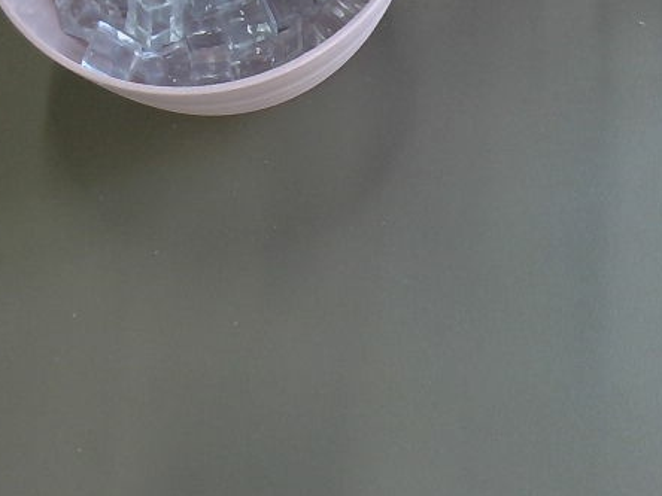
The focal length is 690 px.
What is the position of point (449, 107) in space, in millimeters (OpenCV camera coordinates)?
(62, -73, 362)

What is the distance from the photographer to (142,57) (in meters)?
0.32

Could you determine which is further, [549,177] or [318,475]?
[549,177]

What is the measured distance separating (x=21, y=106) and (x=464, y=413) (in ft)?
0.93

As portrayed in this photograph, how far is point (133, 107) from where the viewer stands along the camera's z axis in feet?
1.23

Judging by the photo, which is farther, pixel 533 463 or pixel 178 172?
pixel 178 172

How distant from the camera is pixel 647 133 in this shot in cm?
35.1

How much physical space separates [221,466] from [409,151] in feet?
0.61

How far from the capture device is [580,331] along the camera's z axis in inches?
13.13

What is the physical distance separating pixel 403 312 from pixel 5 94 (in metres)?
0.25

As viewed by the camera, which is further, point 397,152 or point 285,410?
point 397,152

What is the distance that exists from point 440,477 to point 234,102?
0.649 ft

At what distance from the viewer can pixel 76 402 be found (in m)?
0.34

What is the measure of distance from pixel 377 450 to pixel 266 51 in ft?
0.64

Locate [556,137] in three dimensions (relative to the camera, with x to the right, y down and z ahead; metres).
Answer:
(0.116, -0.056, 0.354)

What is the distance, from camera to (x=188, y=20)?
0.32 m

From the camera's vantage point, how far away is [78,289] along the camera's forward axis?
356mm

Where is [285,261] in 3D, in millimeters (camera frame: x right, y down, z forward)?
(-23, 7, 351)

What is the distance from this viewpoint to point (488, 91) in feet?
1.19

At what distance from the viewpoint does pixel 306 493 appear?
327 mm

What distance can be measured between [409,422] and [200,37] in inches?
8.09
